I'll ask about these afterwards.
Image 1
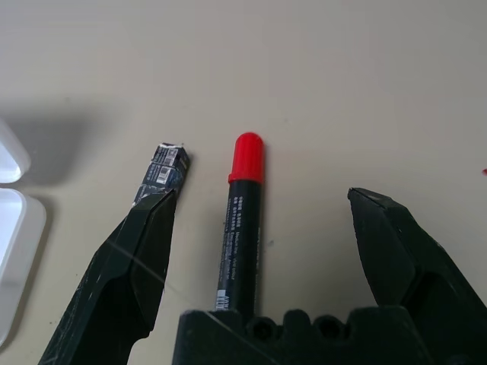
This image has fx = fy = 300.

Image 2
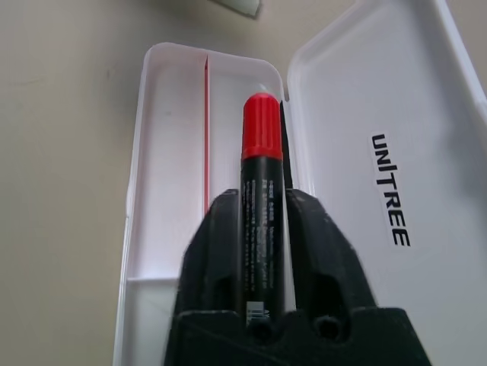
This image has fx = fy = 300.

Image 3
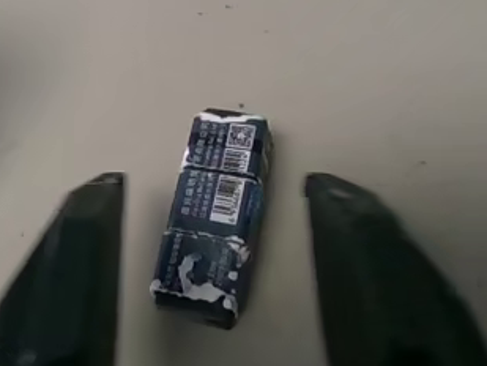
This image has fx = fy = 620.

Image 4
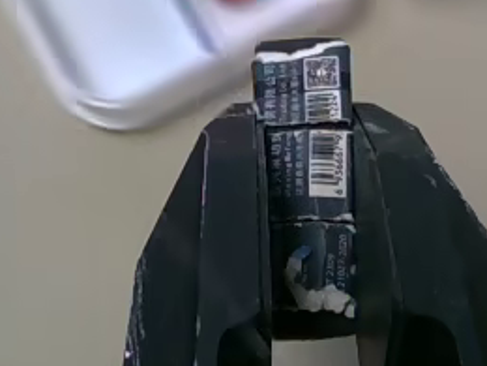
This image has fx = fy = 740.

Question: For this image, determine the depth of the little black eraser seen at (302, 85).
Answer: Somewhere near 105 mm.

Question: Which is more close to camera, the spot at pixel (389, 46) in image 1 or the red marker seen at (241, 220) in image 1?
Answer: The red marker seen at (241, 220) in image 1, by the look of it.

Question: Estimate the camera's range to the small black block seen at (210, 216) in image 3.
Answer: Close to 119 mm.

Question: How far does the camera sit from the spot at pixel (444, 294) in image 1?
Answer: Roughly 72 mm.

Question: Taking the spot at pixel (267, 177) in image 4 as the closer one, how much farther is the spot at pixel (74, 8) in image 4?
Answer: The gap is 82 mm.

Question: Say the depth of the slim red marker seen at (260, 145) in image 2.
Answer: I'd say 118 mm.

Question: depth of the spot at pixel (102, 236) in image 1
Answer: Close to 162 mm.

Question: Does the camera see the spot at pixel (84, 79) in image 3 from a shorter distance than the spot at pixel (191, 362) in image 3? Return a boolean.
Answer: False

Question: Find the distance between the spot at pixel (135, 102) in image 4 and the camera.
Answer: 180 mm or so.

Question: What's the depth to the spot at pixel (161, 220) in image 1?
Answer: Around 105 mm.

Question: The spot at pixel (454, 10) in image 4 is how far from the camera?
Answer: About 196 mm from the camera.

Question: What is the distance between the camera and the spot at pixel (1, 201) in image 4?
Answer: 181 mm, roughly.

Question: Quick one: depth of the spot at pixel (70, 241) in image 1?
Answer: Somewhere near 162 mm.

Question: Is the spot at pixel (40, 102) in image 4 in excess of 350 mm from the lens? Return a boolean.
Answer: False

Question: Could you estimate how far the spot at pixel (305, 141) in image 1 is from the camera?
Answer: Somewhere near 176 mm.

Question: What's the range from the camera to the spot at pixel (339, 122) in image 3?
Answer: About 142 mm.

